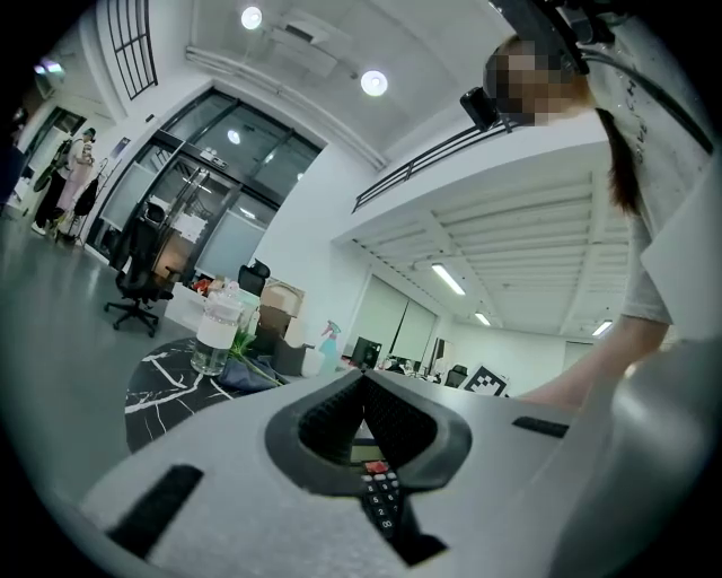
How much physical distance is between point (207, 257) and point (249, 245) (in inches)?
32.20

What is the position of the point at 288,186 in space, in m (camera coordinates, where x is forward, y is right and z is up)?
(3.131, -1.535, 2.154)

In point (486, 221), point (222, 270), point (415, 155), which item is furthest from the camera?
point (415, 155)

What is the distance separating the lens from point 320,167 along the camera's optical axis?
3.239 meters

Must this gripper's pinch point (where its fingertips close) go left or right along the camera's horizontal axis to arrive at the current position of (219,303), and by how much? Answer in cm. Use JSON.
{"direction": "left", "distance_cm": 29.6}

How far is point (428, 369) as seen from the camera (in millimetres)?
5199

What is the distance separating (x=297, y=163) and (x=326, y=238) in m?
1.967

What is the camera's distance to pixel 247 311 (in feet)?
1.482

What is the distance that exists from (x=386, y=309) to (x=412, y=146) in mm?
4046

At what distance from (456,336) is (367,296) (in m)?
4.044

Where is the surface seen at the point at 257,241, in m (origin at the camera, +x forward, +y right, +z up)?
(2.882, -1.953, 0.901)

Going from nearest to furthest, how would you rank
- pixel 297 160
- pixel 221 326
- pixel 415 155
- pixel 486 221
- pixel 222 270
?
pixel 221 326
pixel 486 221
pixel 222 270
pixel 415 155
pixel 297 160

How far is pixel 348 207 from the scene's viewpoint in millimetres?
3629

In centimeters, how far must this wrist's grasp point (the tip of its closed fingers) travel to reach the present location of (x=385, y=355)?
474.6

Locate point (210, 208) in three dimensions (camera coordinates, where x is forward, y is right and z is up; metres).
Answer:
(2.330, -2.742, 1.465)

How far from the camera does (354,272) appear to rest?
3.774 m

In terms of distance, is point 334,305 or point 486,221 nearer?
point 486,221

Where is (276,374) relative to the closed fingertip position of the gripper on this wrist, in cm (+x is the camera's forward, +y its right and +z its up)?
(30.4, -24.0, -18.4)

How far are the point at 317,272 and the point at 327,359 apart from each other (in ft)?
9.176

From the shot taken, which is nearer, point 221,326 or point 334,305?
point 221,326

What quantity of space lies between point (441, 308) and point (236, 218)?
20.953ft

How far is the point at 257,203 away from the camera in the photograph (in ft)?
9.367

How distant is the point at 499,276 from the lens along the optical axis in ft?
9.065

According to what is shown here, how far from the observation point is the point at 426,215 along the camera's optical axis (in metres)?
2.063

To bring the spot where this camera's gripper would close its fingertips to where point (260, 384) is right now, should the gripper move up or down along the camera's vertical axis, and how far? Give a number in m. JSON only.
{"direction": "down", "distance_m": 0.158}

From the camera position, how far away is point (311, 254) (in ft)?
10.494

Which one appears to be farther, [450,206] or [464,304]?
[464,304]
